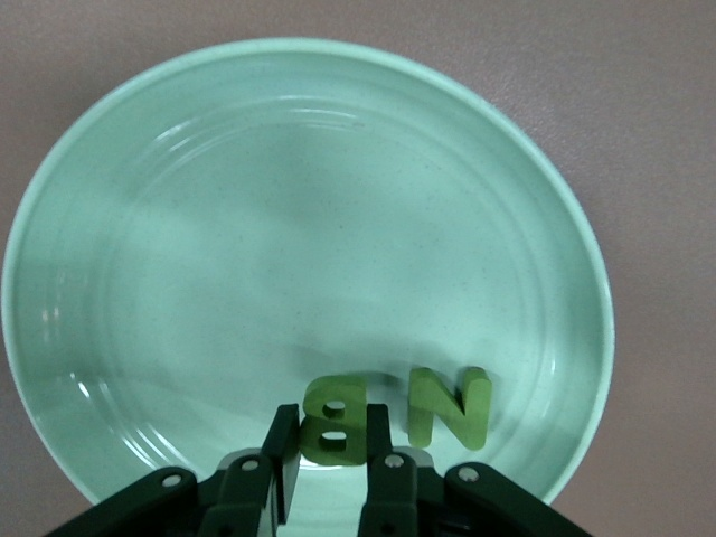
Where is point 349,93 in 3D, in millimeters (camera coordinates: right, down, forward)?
(-3, -52, 127)

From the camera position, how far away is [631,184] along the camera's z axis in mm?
142

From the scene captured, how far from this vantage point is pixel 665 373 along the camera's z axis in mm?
161

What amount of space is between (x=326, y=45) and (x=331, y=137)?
0.099 feet

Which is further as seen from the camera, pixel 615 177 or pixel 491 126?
pixel 615 177

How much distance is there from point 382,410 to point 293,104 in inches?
4.13

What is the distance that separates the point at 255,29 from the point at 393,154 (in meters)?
0.058

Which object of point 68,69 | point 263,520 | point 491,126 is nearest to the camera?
point 263,520

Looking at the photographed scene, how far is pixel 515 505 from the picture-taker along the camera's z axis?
3.80 inches

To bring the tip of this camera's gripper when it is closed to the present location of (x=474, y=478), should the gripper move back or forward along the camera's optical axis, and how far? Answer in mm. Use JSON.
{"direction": "back", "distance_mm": 58}

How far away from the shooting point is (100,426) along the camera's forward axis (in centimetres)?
16.3

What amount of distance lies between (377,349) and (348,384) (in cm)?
1.8

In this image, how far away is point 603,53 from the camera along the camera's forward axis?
13.2 cm

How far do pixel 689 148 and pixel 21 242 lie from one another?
0.702 feet

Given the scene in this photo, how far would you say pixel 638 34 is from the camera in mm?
130

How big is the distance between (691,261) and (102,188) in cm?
19.9

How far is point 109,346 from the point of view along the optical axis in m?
0.160

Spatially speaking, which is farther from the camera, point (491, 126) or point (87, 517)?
point (491, 126)

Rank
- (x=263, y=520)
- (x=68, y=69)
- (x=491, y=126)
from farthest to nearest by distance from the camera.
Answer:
(x=68, y=69) > (x=491, y=126) > (x=263, y=520)

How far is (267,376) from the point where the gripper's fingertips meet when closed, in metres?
0.031

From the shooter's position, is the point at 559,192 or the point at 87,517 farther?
the point at 559,192

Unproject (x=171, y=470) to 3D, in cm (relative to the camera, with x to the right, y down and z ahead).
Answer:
(-4.8, 5.1, 11.0)

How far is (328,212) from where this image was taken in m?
0.147

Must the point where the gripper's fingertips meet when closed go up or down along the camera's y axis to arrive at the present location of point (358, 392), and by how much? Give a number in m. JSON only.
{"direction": "up", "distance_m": 0.018}

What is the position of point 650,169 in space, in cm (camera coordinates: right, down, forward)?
(9.5, -3.3, 14.1)

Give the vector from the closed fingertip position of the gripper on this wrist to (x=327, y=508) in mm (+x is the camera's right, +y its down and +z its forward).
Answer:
(-3, 39, 14)

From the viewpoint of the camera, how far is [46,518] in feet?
0.649
